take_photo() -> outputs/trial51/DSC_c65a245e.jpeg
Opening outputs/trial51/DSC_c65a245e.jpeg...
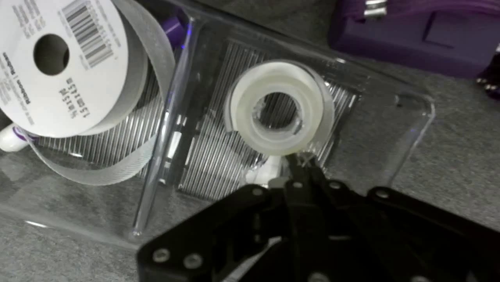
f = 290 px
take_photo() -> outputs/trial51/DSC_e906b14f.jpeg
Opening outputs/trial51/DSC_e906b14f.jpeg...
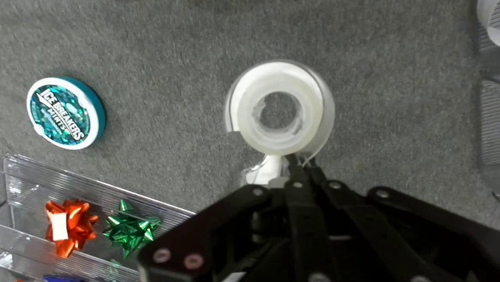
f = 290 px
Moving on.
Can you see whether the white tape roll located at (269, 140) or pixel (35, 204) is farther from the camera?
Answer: Pixel (35, 204).
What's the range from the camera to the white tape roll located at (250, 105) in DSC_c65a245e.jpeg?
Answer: 16.1 centimetres.
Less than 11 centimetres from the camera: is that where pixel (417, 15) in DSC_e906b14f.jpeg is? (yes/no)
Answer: No.
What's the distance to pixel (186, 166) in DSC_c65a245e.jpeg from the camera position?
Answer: 19.7 centimetres.
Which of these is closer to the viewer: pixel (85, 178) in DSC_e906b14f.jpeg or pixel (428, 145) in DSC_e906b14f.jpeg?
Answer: Pixel (428, 145) in DSC_e906b14f.jpeg.
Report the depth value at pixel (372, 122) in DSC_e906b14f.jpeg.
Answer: 27.2 centimetres.
